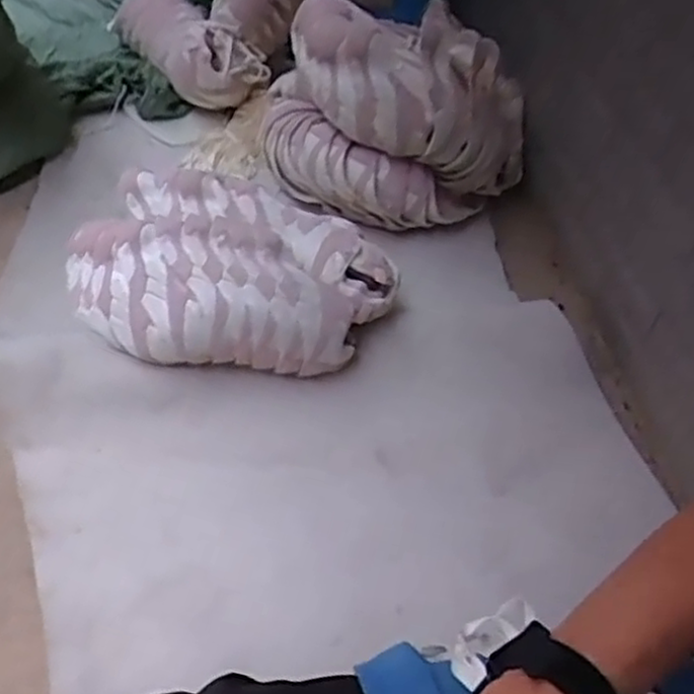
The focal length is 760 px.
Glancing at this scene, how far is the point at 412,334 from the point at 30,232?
63.5 centimetres

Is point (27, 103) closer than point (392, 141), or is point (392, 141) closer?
point (392, 141)

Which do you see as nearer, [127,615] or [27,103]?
[127,615]

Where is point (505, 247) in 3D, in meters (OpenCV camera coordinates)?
(0.279, -0.175, 1.335)

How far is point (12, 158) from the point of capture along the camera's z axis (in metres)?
1.345

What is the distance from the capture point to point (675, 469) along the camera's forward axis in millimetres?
1007

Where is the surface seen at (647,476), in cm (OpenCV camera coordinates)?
(41.0, 17.7, 102.8)

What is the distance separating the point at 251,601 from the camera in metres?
0.860

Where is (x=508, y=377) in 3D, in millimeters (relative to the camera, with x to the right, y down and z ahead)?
(238, 45, 1113)

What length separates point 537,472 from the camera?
1.030 meters

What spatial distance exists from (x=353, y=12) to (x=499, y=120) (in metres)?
0.297

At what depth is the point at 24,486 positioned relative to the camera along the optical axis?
932 millimetres

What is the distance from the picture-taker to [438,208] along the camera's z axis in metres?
1.297

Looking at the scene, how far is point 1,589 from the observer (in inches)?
32.59

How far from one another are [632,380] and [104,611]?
2.478 ft

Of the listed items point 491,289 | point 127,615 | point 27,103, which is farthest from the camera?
point 27,103

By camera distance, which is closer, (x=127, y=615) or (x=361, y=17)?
(x=127, y=615)

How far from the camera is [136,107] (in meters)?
1.507

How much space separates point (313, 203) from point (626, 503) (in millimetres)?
705

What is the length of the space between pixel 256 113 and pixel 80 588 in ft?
3.222

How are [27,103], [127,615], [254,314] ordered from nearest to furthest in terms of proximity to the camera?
[127,615] → [254,314] → [27,103]

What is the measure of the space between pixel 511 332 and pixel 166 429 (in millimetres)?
525

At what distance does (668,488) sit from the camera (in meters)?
1.020
